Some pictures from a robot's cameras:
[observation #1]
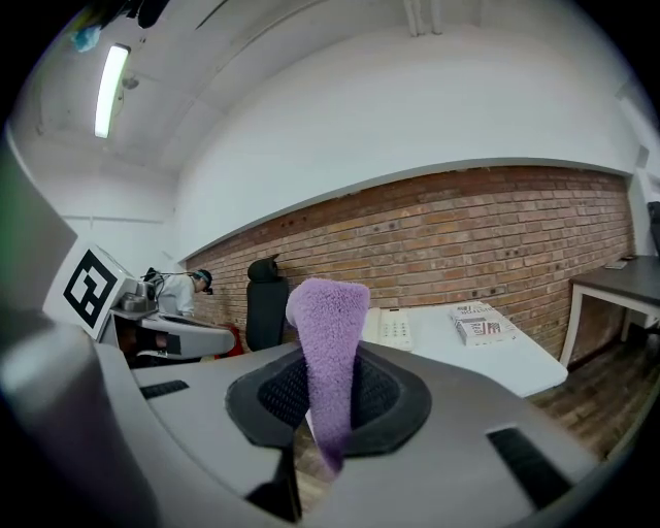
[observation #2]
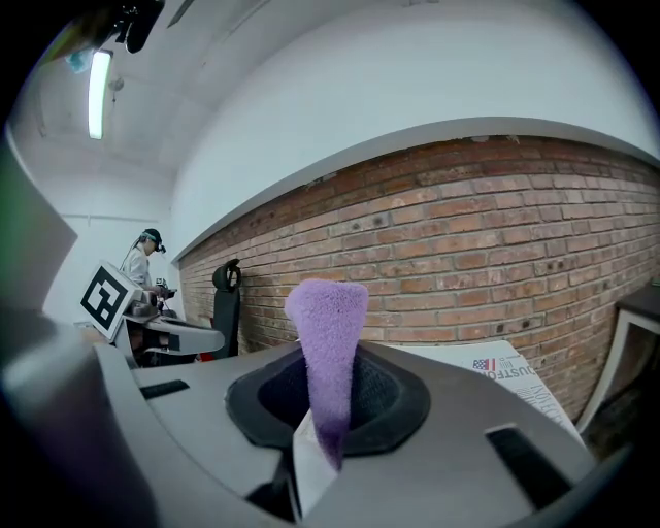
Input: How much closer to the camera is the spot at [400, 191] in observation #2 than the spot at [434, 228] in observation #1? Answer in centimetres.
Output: 21.3 cm
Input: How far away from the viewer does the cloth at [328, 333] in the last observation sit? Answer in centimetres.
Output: ~7.4 cm
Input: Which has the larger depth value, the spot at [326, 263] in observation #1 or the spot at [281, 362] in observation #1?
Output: the spot at [326, 263] in observation #1
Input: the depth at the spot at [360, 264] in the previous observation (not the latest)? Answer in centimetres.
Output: ~87.9 cm
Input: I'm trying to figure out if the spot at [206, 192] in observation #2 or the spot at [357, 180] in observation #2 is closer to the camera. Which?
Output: the spot at [357, 180] in observation #2
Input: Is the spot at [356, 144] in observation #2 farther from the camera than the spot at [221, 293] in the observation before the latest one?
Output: no
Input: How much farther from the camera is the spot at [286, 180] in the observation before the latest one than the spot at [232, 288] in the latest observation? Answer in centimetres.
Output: 21.5 cm
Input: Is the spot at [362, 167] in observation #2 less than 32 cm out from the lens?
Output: no
